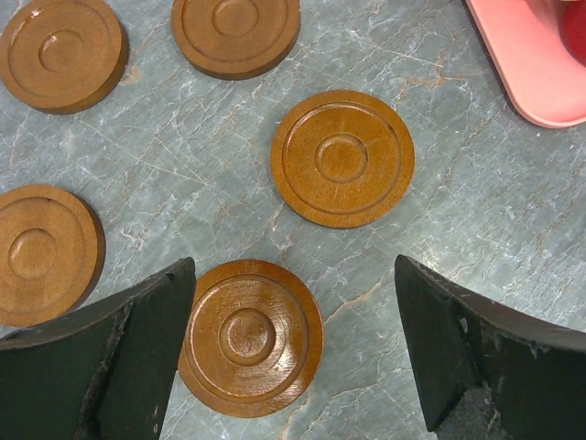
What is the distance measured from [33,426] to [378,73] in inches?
11.86

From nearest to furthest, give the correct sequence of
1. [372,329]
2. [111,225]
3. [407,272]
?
[407,272]
[372,329]
[111,225]

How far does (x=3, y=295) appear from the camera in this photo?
0.272 meters

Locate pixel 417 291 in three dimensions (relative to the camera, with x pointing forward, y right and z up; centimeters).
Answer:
(12.1, 4.0, -2.4)

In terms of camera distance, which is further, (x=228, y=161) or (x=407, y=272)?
(x=228, y=161)

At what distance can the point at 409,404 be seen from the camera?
0.252 metres

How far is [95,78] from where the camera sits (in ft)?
0.965

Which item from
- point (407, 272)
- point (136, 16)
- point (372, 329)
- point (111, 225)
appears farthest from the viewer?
point (136, 16)

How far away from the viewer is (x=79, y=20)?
306mm

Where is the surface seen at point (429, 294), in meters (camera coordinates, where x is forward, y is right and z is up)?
(0.108, 0.040, -0.022)

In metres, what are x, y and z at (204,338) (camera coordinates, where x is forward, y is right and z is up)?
(0.257, -0.067, -0.084)

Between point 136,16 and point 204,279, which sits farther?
point 136,16

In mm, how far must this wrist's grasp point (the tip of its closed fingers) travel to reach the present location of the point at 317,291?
124

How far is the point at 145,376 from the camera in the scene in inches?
3.99

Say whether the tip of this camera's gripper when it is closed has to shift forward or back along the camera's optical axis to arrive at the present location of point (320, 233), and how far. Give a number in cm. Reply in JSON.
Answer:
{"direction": "forward", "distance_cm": 12.6}

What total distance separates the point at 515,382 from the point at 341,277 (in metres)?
0.203

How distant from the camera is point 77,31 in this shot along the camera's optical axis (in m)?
0.305

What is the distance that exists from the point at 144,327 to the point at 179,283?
0.031 metres

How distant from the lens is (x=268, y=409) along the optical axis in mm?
247

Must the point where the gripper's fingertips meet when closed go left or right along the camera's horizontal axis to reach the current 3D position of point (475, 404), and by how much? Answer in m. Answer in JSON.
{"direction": "right", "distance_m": 0.043}

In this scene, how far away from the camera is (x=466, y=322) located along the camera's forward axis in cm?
8.5

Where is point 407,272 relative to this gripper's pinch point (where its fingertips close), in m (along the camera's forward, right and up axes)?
(-0.018, 0.042, 0.001)

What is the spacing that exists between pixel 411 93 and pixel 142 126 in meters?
0.223

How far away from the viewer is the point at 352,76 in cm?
29.5

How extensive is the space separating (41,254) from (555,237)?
393 mm

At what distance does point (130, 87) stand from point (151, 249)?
0.464 ft

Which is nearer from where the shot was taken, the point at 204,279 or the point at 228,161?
the point at 204,279
